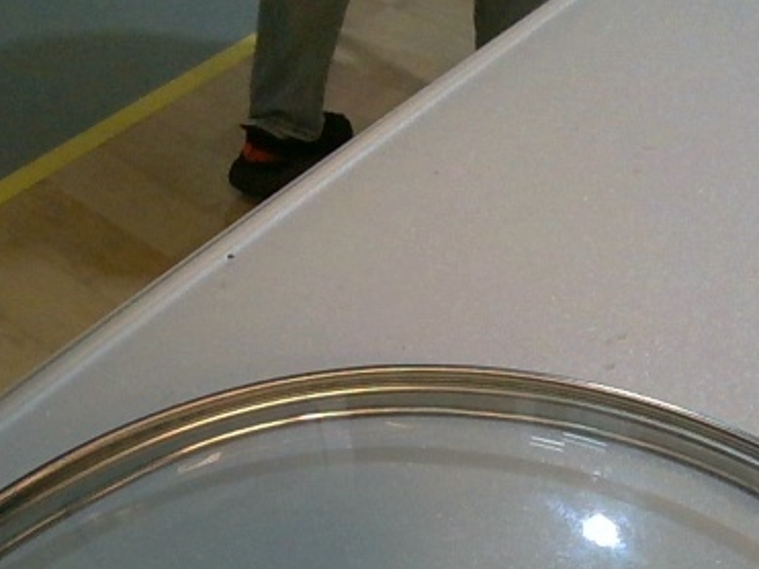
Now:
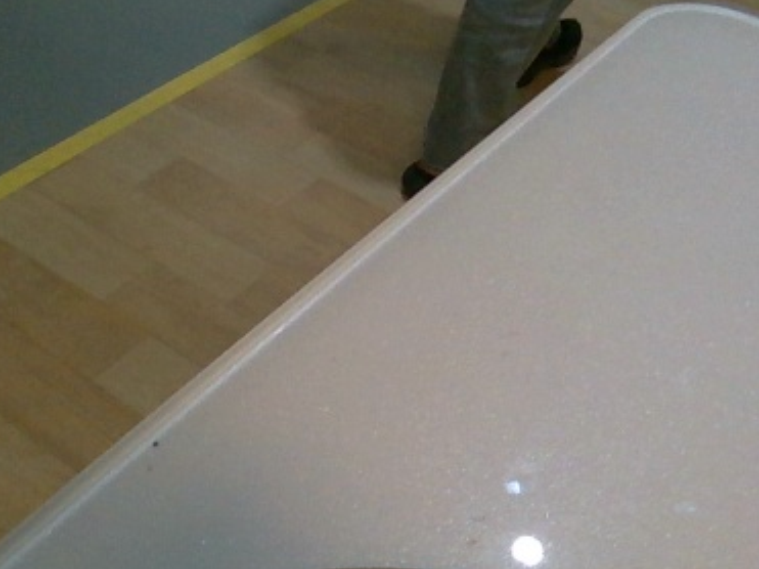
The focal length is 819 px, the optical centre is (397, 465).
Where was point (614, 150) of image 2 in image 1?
out of view
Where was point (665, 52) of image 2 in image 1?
out of view
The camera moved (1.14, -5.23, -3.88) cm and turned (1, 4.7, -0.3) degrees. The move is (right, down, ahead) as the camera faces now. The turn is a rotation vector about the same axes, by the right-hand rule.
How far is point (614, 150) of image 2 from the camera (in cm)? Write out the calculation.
In image 1: out of view, so can't triangulate
Depth ≈ 37.2 cm
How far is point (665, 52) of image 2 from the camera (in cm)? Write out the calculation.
In image 1: out of view, so can't triangulate
Depth ≈ 43.3 cm
